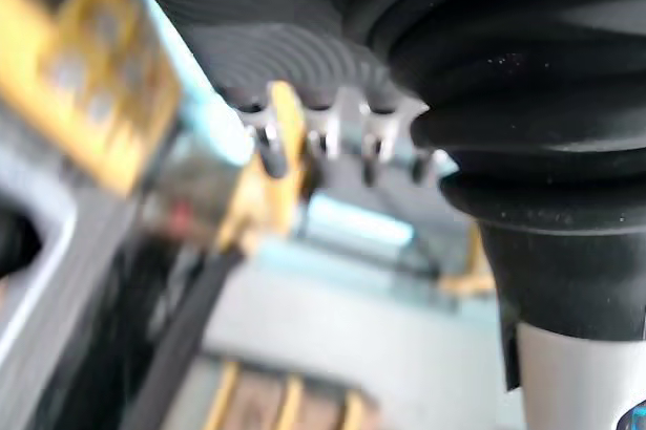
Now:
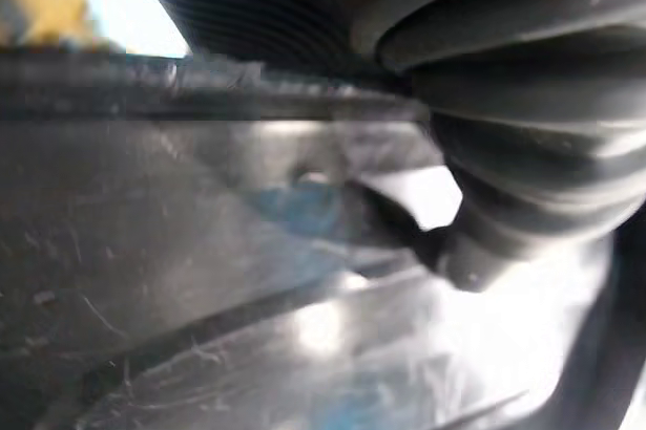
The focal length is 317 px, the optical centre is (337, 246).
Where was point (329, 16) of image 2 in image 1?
moved
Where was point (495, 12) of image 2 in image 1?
on the gripper
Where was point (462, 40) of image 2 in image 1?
on the gripper
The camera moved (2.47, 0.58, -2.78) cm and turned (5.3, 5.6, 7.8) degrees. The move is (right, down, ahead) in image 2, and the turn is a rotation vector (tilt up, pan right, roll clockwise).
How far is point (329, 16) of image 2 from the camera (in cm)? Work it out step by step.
In image 1: it moved, so can't triangulate
Depth ≈ 8.0 cm
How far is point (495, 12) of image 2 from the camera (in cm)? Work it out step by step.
In image 1: it moves with the camera, so can't triangulate
Depth ≈ 4.1 cm
